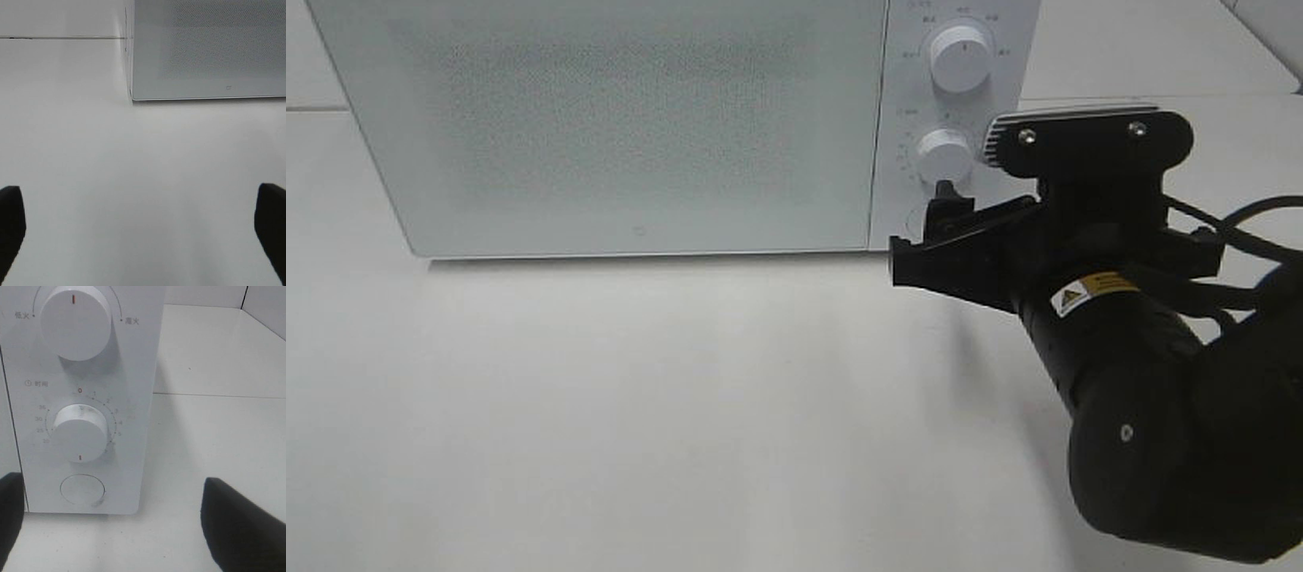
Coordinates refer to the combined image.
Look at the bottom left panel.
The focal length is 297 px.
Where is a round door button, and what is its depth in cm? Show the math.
Pixel: (82, 489)
Edge pixels: (60, 490), (104, 490)
Apparent size = 104 − 60 = 44 px
Real size ≈ 3.5 cm
Distance = focal length × real size ÷ apparent size = 297 × 3.5 ÷ 44 = 23.6 cm
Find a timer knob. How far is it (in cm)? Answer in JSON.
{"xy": [79, 432], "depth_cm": 18.8}
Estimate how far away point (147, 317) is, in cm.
16.7
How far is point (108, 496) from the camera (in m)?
0.245
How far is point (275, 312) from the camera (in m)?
0.775
